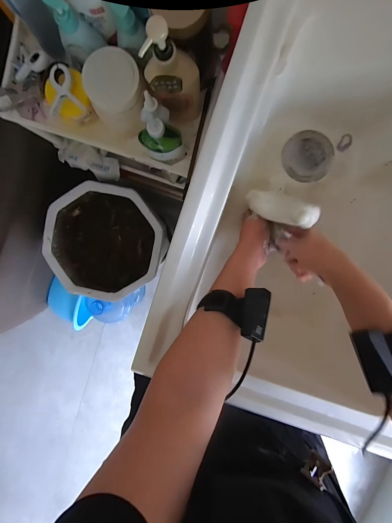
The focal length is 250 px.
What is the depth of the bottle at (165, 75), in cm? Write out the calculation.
Edges: (153, 15), (194, 119)
Actual span: about 19.2 cm
Span in the image = sqrt((194 - 153)^2 + (119 - 15)^2) = 112 px
Distance = focal length * actual span / span in the image = 250 * 19.2 / 112 = 42.9 cm
